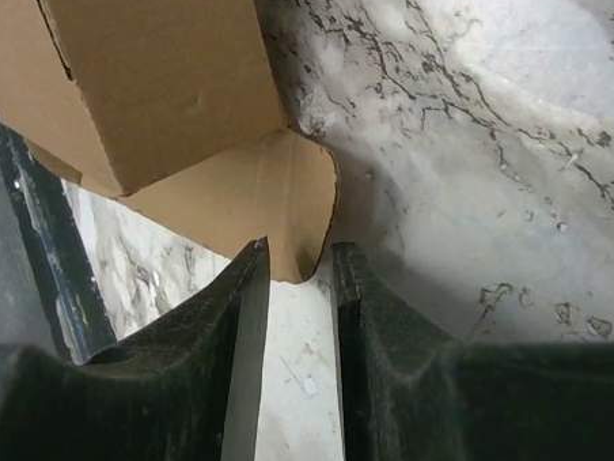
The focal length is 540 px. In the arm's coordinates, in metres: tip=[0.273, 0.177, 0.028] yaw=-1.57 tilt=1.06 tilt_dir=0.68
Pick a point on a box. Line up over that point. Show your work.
Box: at (114, 36)
Spot straight below the gripper: (343, 240)
Offset right in the picture ≈ -0.015 m
Offset up in the picture ≈ 0.056 m
Picture right, in the arm's axes = (cos(yaw), sin(yaw)) = (cos(-1.57), sin(-1.57)) = (0.001, -1.000)
Picture up, in the arm's axes = (-sin(yaw), cos(yaw)) = (1.000, 0.001)
Move = offset right × picture right + offset up × picture up = -0.015 × (0.001, -1.000) + 0.056 × (1.000, 0.001) = (0.056, 0.015) m
Goal = tip + move = (0.273, 0.177) + (0.056, 0.015) = (0.329, 0.192) m
Length of the move = √(0.056² + 0.015²) = 0.058 m
Lined up before moving (within 0.02 m)? 0.058 ≥ 0.02, so no
